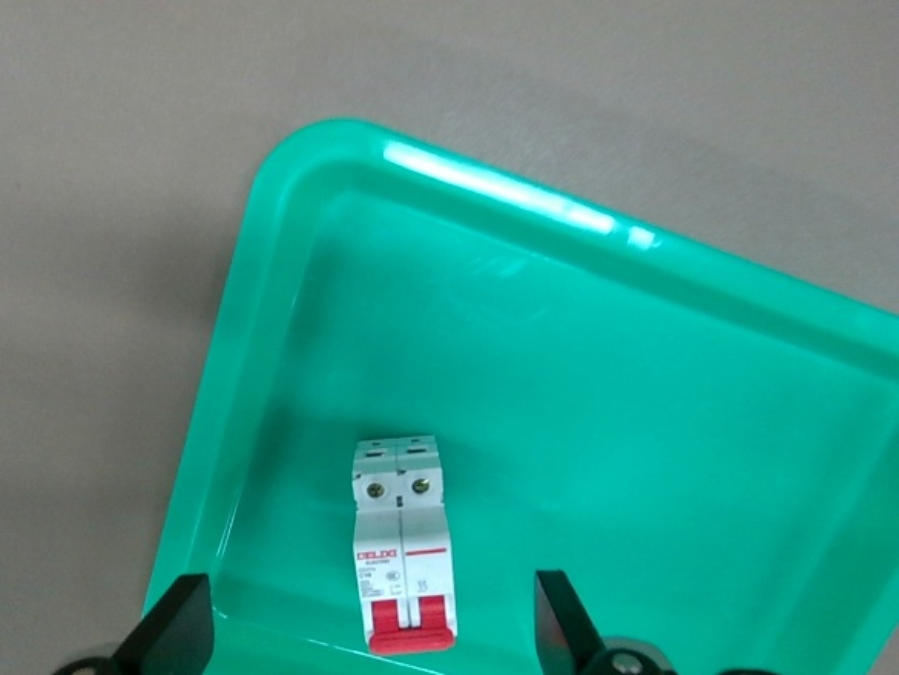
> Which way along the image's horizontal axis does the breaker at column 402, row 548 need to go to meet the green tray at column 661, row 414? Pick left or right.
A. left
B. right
B
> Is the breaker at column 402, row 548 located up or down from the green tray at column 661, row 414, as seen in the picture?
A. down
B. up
A
